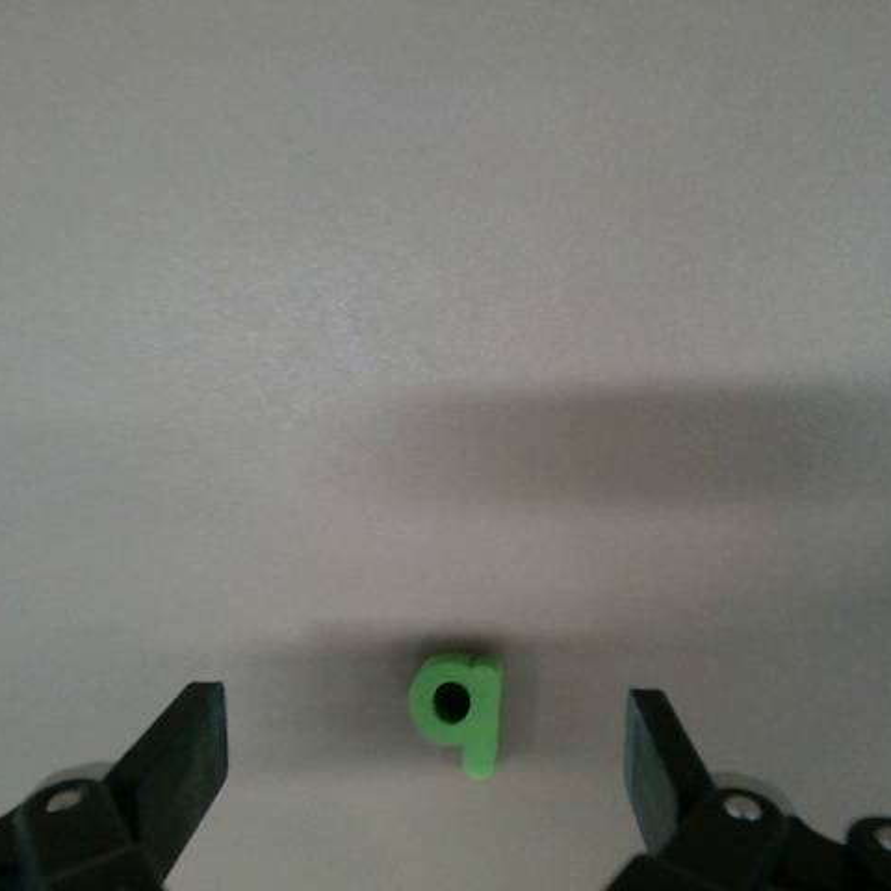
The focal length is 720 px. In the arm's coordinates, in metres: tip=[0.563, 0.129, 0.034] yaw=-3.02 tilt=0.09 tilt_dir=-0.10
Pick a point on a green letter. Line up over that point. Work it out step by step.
Green letter: at (461, 706)
Spot straight below the gripper: (443, 676)
Gap right in the image ≈ 0.004 m
Gap up in the image ≈ -0.012 m
Image right, in the arm's axes = (cos(yaw), sin(yaw)) = (cos(-3.02), sin(-3.02)) = (-0.993, -0.121)
Image up, in the arm's axes = (-sin(yaw), cos(yaw)) = (0.121, -0.993)
Move = gap right × image right + gap up × image up = 0.004 × (-0.993, -0.121) + (-0.012) × (0.121, -0.993) = (-0.005, 0.011) m
Goal = tip + move = (0.563, 0.129) + (-0.005, 0.011) = (0.558, 0.140) m
Distance to move = √((-0.005)² + 0.011²) = 0.012 m
Lined up before moving (within 0.02 m)? 0.012 < 0.02, so yes
